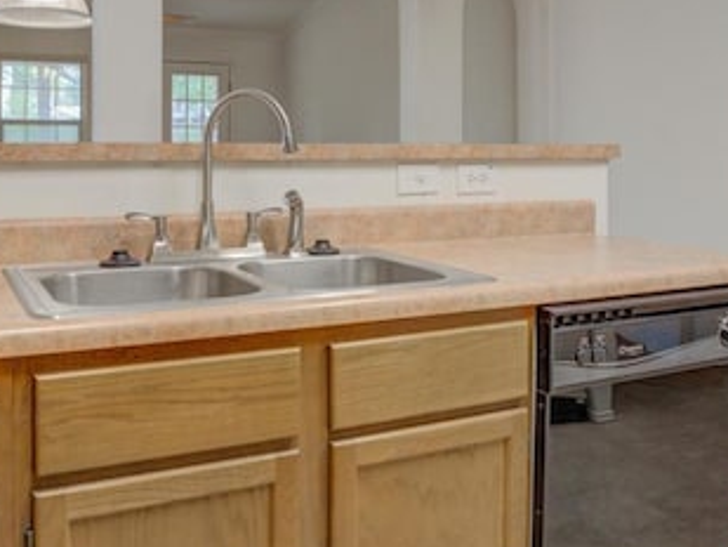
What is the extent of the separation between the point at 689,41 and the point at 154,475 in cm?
411

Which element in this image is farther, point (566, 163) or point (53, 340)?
point (566, 163)

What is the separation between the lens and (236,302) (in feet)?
4.37

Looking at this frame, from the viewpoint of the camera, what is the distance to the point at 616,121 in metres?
5.01

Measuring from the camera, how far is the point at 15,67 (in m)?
8.66

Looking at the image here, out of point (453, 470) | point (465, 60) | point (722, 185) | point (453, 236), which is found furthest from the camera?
point (465, 60)

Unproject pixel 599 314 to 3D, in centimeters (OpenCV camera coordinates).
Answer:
(42, 7, 154)

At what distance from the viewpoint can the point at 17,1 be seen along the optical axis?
3.38m

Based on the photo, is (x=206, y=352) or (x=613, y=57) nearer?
(x=206, y=352)

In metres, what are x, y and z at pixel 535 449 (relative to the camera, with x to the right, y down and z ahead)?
(0.30, 0.30, 1.55)

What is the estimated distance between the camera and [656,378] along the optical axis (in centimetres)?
162

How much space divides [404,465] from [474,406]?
0.51 ft

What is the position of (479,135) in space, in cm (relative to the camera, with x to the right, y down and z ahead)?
(81, -97, 605)

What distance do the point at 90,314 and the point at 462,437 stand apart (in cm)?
64

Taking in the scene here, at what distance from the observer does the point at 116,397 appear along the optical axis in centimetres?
121

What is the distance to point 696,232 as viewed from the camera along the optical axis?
4575 millimetres

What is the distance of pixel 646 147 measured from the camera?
15.8 ft

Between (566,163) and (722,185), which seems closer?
(566,163)

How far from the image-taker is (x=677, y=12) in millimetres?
4558

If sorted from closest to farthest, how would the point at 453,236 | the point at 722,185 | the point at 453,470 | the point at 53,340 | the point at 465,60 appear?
1. the point at 53,340
2. the point at 453,470
3. the point at 453,236
4. the point at 722,185
5. the point at 465,60

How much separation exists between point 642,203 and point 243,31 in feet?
19.9

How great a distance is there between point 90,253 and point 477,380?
0.84 meters

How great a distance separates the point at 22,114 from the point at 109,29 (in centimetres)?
499
